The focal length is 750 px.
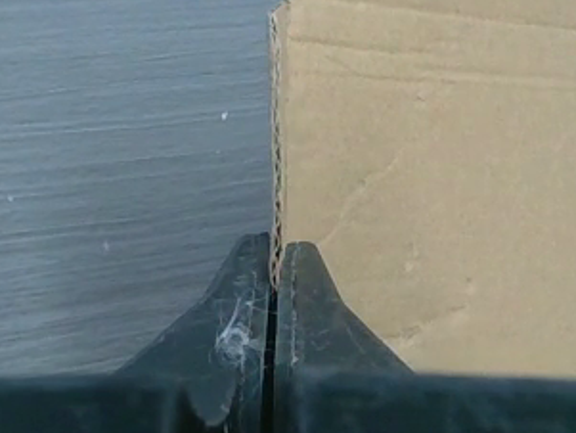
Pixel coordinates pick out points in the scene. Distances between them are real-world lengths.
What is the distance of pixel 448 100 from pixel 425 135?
0.012m

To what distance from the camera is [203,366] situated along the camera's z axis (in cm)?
8.7

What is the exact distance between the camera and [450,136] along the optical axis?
19.2 centimetres

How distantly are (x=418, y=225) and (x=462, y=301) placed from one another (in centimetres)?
2.5

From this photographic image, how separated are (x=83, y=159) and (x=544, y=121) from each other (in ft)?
0.868

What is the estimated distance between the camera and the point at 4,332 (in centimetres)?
34.1

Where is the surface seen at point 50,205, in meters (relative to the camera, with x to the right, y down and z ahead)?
(-0.122, -0.006, 0.383)

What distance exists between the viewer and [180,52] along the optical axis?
46.3 centimetres

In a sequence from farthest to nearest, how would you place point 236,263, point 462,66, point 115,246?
point 115,246
point 462,66
point 236,263

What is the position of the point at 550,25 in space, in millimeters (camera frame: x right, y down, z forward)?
(74, -54, 209)

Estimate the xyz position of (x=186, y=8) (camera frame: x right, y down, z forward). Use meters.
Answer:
(-0.067, -0.137, 0.487)

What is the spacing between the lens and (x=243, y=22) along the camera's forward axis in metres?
0.492

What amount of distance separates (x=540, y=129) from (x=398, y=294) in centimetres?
6.7

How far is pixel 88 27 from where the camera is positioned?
45.8cm

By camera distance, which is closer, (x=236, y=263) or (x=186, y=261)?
(x=236, y=263)

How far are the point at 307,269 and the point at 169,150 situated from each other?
0.303 metres

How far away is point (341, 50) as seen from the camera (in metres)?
0.170

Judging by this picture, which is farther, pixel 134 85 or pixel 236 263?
pixel 134 85

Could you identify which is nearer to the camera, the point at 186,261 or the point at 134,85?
the point at 186,261

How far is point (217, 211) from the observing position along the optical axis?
1.322ft

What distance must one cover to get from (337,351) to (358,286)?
0.086 metres

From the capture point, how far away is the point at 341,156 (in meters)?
0.173

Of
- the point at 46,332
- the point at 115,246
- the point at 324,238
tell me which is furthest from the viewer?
the point at 115,246
